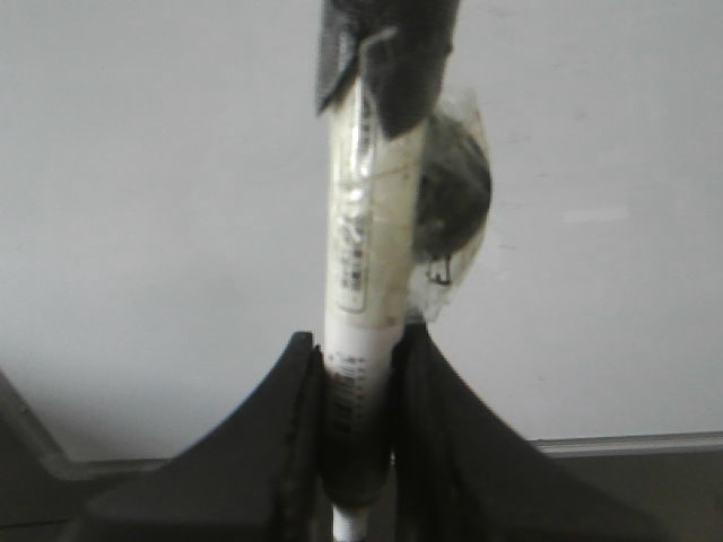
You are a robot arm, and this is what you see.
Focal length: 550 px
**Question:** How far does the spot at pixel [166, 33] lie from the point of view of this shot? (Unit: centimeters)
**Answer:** 21

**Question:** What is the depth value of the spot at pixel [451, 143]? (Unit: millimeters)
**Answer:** 96

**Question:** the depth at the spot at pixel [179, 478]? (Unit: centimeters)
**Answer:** 7

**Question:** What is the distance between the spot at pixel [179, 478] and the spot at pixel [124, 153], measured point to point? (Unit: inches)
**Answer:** 8

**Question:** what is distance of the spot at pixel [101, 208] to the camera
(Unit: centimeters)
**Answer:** 26

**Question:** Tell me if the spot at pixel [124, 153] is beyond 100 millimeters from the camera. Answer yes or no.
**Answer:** yes

